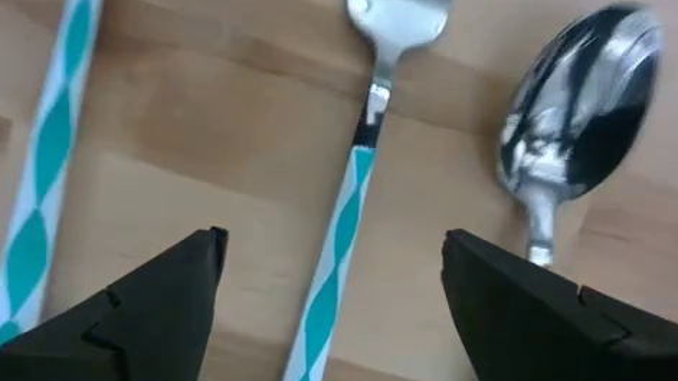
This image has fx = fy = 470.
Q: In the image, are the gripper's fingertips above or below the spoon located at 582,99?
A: below
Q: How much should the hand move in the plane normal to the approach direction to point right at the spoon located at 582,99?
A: right 64 mm and up 32 mm
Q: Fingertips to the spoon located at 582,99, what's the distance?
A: ~76 mm
